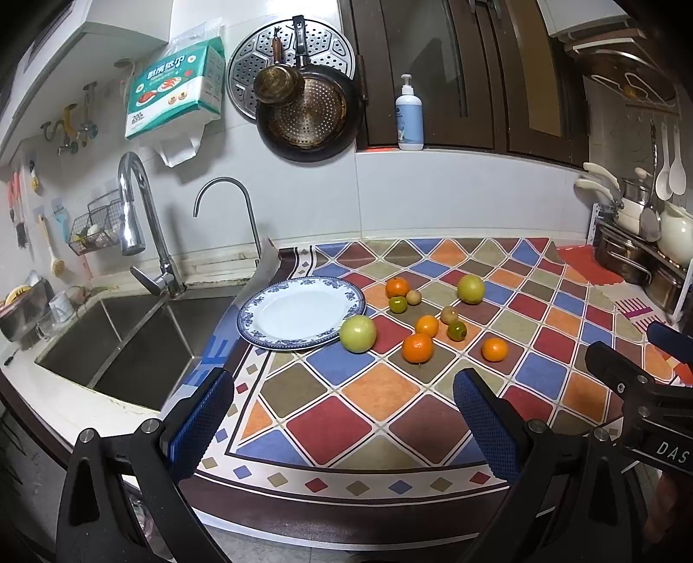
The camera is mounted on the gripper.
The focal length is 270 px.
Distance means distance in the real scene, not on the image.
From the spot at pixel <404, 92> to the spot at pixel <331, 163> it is 246 millimetres.
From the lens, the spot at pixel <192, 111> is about 374 millimetres away.
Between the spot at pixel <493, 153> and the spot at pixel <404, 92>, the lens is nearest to the spot at pixel <404, 92>.
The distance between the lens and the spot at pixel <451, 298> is 452 millimetres.
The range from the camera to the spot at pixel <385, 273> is 552 millimetres.
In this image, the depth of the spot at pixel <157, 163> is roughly 528 millimetres.
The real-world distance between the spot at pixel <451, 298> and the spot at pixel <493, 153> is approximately 446 millimetres.
